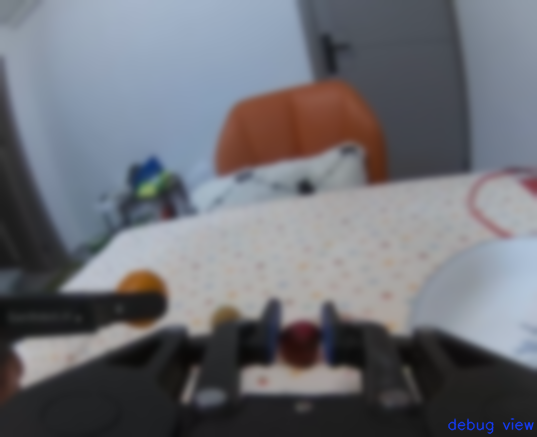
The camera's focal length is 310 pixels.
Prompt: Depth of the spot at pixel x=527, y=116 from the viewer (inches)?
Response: 34.1 in

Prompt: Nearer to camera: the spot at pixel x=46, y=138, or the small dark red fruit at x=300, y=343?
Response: The small dark red fruit at x=300, y=343

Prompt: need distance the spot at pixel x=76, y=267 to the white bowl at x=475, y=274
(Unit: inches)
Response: 114.3 in

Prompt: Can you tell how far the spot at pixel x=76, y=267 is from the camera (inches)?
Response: 93.9 in

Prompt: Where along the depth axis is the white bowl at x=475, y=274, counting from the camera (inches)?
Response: 8.0 in

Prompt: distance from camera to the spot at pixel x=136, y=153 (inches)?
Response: 81.1 in

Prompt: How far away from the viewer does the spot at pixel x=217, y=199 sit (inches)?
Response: 31.8 in

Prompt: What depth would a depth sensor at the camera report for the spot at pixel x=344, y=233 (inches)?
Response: 14.3 in

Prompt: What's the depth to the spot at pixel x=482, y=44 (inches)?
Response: 42.6 in

